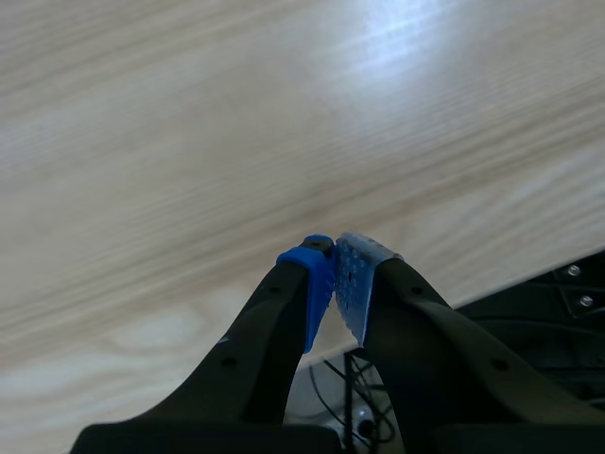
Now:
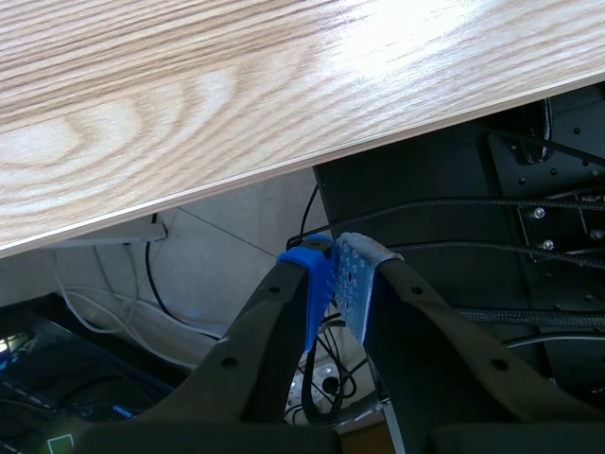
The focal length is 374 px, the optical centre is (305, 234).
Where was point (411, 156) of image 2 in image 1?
hidden
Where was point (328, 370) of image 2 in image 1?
[361, 412]
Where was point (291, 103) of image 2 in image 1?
hidden
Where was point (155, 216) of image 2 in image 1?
hidden
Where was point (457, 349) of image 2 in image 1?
on the gripper
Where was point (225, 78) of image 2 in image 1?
hidden
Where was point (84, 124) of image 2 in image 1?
[206, 308]
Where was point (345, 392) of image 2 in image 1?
[381, 437]
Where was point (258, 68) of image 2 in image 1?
hidden
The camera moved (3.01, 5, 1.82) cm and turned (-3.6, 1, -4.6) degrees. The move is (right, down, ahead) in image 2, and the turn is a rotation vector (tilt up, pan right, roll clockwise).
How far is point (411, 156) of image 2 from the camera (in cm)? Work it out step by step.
Match in image 1: hidden, so can't triangulate
Estimated depth ≈ 34.6 cm
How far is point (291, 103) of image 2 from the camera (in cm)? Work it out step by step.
Match in image 1: hidden, so can't triangulate
Estimated depth ≈ 11.7 cm
